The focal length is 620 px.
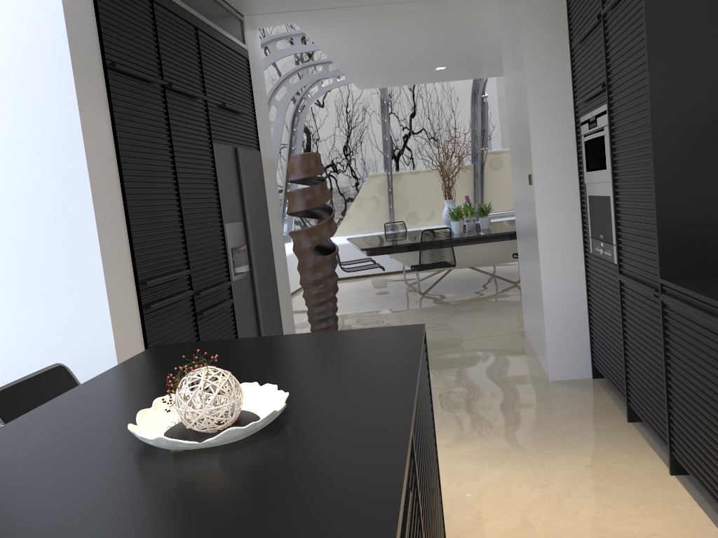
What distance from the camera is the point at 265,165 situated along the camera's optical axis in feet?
17.4

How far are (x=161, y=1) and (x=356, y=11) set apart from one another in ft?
6.93

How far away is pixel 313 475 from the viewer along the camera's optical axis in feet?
3.43

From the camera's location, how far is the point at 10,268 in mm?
2877

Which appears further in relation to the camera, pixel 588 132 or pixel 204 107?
pixel 204 107

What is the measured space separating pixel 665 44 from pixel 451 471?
80.7 inches

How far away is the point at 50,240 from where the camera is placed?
2.83 m

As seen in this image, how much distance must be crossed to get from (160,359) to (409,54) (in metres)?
5.87

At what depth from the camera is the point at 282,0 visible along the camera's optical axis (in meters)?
4.80

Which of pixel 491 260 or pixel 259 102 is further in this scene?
pixel 491 260

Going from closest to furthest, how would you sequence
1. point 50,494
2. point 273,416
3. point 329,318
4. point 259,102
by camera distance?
1. point 50,494
2. point 273,416
3. point 259,102
4. point 329,318

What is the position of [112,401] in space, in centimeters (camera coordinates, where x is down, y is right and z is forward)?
(35, -65, 163)

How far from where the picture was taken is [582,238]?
396 centimetres

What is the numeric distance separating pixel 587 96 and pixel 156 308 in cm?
259

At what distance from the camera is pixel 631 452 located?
2.92 m

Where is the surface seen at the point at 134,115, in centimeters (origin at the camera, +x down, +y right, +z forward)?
(-79, -115, 319)

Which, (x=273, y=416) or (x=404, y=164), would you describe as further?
(x=404, y=164)

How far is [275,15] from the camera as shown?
5.15 m

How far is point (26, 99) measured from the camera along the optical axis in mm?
2760

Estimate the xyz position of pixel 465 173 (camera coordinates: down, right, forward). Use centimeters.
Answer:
(-167, 185, 1083)

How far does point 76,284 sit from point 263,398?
69.5 inches

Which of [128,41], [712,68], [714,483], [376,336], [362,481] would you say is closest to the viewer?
[362,481]

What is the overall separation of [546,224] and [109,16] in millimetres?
2757
